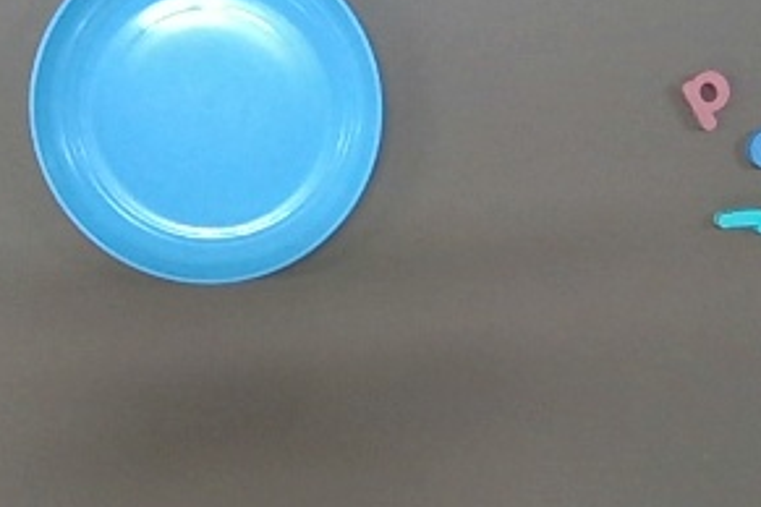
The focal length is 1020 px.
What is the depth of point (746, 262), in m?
0.615
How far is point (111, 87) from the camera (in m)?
0.585
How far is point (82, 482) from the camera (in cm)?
62.9
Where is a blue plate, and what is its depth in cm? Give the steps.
Position in the image: (207, 111)
Edge pixels: (30, 108), (383, 108)
Size in the image = 383 - 30 = 353 px
Real size ≈ 19.7 cm
Depth = focal length × real size / size in the image = 1020 × 19.7 / 353 = 56.9 cm
